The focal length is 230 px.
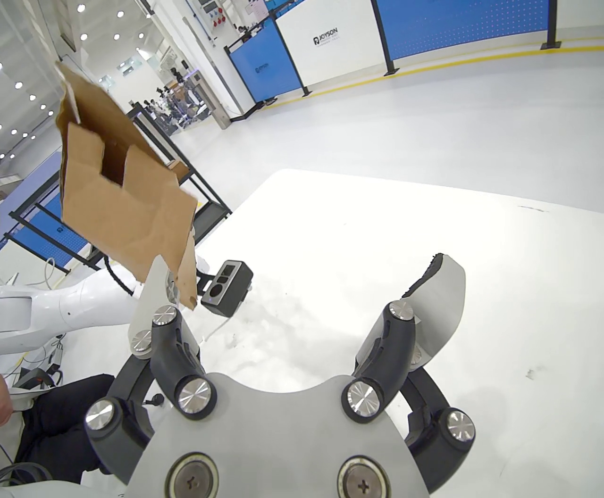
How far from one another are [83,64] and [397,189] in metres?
6.256

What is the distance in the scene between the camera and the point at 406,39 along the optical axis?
7.296 ft

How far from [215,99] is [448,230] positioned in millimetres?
4984

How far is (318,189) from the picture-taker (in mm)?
575

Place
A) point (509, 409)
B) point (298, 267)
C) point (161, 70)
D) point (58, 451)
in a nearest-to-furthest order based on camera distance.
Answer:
point (509, 409)
point (298, 267)
point (58, 451)
point (161, 70)

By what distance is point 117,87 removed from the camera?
4.254m

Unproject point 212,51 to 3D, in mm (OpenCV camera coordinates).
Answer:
(-1240, -3236, 3599)

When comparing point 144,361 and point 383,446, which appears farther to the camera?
point 144,361

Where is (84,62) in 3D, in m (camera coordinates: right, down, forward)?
(-3.776, -3.465, 3.920)

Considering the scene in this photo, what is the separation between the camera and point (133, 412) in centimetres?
7.2

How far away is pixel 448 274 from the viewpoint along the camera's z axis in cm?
8.5

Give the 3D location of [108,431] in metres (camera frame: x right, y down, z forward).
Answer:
(-0.051, 0.053, 0.062)

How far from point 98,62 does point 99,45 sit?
0.321m

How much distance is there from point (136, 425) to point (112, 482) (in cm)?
166.7

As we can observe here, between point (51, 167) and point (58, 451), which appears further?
point (51, 167)

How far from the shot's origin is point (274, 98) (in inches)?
164.27

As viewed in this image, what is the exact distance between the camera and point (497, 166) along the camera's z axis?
113.9 cm

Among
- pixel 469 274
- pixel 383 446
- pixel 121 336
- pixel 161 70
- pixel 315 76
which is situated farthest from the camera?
pixel 161 70

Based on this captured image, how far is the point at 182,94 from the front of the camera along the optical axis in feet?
14.797

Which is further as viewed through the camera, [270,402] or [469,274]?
[469,274]

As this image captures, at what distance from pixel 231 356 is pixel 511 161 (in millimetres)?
1623

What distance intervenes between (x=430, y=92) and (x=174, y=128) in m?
4.934

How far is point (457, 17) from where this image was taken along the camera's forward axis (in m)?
1.830
